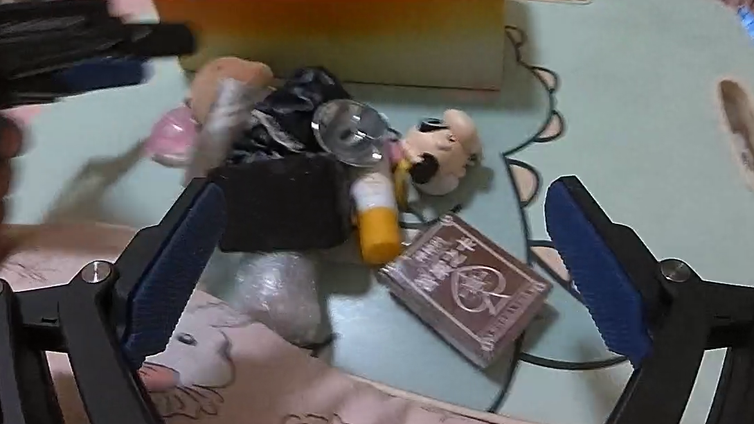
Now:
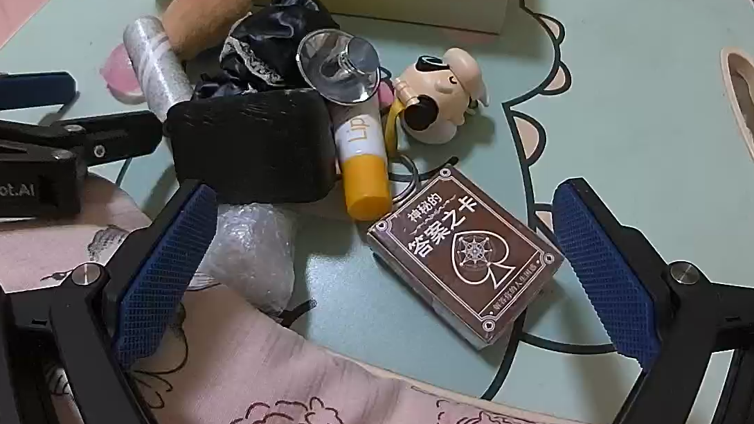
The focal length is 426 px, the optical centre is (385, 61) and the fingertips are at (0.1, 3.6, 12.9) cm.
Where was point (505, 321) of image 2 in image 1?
[502, 342]
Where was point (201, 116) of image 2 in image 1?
[234, 178]
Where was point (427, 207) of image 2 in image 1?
[432, 249]
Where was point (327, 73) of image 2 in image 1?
[342, 139]
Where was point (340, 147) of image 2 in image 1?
[356, 202]
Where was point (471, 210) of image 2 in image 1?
[471, 249]
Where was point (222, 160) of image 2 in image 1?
[252, 215]
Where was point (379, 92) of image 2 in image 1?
[389, 152]
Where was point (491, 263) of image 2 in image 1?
[489, 293]
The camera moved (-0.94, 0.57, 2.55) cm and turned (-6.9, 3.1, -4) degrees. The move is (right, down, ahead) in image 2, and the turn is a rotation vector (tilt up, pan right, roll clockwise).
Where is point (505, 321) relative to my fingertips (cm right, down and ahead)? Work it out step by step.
In image 1: (502, 342)
Lens distortion: large, but it has little effect on this depth
Corrected for the turn = (502, 342) rotated by (6.9, -3.1, 4) degrees = (454, 277)
Disparity in x = 454 − 505 = -51 px
Pixels from centre = 454 − 385 = 69 px
Depth = (focal length × move right − pixels from centre × move ahead) ÷ disparity = (426 × (-0.94) − 69 × 2.55) ÷ (-51) = (-400.44 − 175.95) ÷ (-51) = -576.39 ÷ (-51) = 11.3 cm
Right of the camera ≈ 3.8 cm
Down from the camera ≈ 8.2 cm
From the fingertips = (right, down, depth) − fingertips = (3.8, 8.2, 11.3) − (0.1, 3.6, 12.9) = (3.7, 4.6, -1.6) cm
If I closed now, would that point be between the fingertips? no
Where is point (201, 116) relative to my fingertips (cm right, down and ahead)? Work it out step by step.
In image 1: (234, 178)
Lens distortion: small
Corrected for the turn = (234, 178) rotated by (6.9, -3.1, 4) degrees = (205, 115)
Disparity in x = 205 − 201 = 4 px, too small to triangulate
Estimated depth ≈ 14.3 cm
Right of the camera ≈ -6.7 cm
Down from the camera ≈ 2.0 cm
From the fingertips = (right, down, depth) − fingertips = (-6.7, 2.0, 14.3) − (0.1, 3.6, 12.9) = (-6.8, -1.6, 1.4) cm
If I closed now, would that point be between the fingertips? no
